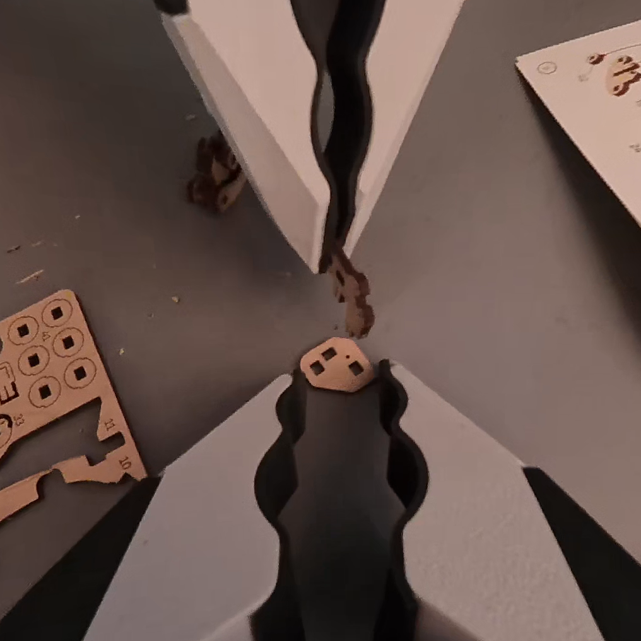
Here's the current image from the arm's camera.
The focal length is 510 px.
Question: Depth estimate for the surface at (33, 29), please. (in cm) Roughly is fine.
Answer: Approx. 25 cm

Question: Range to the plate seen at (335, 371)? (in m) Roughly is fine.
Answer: Approx. 0.15 m

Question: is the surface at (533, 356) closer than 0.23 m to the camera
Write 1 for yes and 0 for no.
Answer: 1

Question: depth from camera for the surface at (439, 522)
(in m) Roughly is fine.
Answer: Approx. 0.08 m

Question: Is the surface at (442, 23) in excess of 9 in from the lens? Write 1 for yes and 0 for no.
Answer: 0

